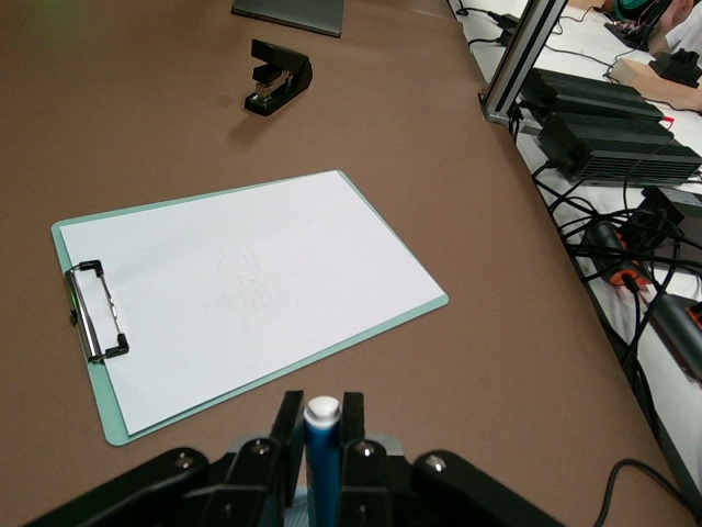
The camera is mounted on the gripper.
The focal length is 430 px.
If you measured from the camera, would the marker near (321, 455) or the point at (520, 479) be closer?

The marker near (321, 455)

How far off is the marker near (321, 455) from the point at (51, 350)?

25.7 cm

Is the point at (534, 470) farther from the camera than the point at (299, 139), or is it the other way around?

The point at (299, 139)

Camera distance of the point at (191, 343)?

33.1 cm

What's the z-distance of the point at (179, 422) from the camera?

29.3 cm

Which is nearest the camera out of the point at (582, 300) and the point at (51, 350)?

The point at (51, 350)

